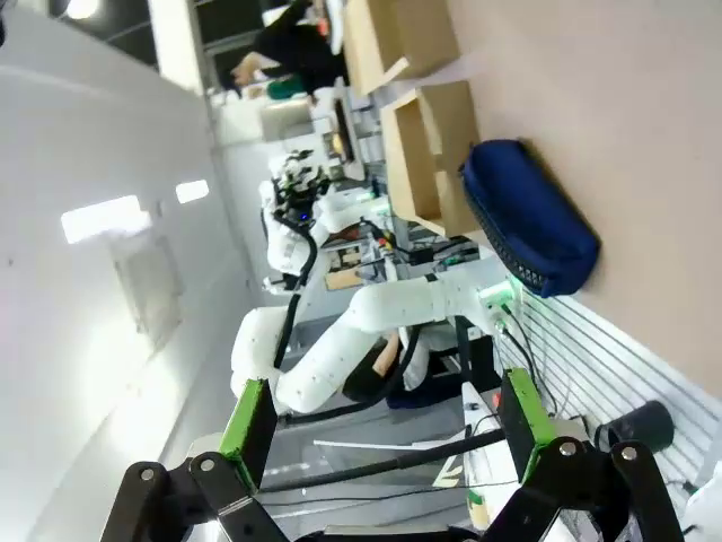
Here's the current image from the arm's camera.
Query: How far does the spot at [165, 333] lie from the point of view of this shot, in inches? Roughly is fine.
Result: I'd say 116 in.
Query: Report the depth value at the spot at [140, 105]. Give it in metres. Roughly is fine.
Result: I'd estimate 3.18 m.
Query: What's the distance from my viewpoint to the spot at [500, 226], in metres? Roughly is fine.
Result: Around 0.42 m.
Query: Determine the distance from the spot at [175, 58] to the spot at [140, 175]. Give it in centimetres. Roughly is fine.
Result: Roughly 288 cm in a straight line.
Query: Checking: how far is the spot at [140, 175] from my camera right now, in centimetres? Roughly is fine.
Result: Somewhere near 303 cm.
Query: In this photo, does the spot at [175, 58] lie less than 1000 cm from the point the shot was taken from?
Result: yes
